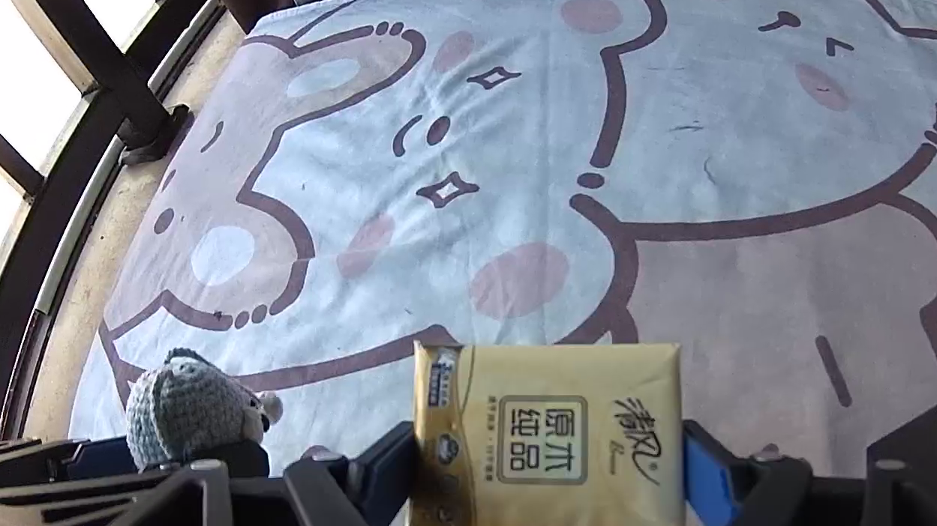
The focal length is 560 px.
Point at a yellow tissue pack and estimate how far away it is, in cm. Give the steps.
Location: (538, 441)
Endpoints: (417, 441), (681, 443)
Size in pixels = √((681 - 417)² + (443 - 441)²) = 264 px
Actual size ≈ 6.1 cm
Depth = focal length · actual size / size in pixels = 560 · 6.1 / 264 = 12.9 cm
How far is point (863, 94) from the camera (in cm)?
31.5
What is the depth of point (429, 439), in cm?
12.6
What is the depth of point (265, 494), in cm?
8.1
